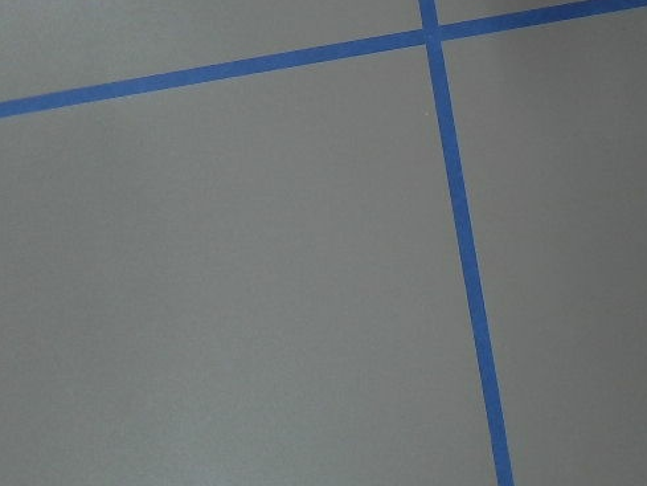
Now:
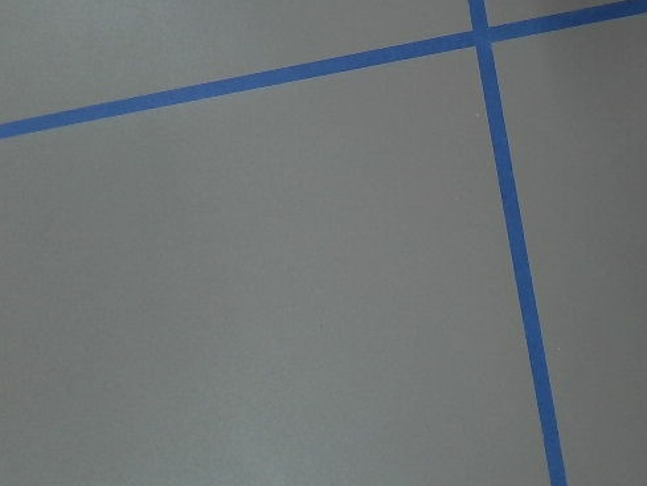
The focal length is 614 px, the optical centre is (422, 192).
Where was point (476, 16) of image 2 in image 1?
[427, 14]
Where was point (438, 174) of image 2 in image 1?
[387, 173]
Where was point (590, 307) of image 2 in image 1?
[537, 307]
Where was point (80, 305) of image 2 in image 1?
[9, 307]
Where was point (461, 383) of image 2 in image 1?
[408, 384]
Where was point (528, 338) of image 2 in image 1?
[476, 338]
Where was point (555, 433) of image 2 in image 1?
[502, 433]
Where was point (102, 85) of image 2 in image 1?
[35, 76]
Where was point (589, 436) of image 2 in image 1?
[535, 435]
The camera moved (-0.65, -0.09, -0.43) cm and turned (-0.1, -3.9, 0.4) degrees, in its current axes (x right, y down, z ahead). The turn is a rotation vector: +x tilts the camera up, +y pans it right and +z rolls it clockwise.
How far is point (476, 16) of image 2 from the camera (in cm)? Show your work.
In image 1: (427, 14)
Lens distortion: small
With the camera's turn undone = (427, 14) rotated by (0.1, 3.9, -0.4) degrees = (468, 12)
Shift in x = 468 - 476 = -8 px, too small to triangulate
Depth by eye ≈ 39.4 cm
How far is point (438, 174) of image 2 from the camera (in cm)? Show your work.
In image 1: (387, 173)
Lens distortion: small
With the camera's turn undone = (387, 173) rotated by (0.1, 3.9, -0.4) degrees = (429, 172)
Shift in x = 429 - 438 = -9 px, too small to triangulate
Depth by eye ≈ 39.8 cm
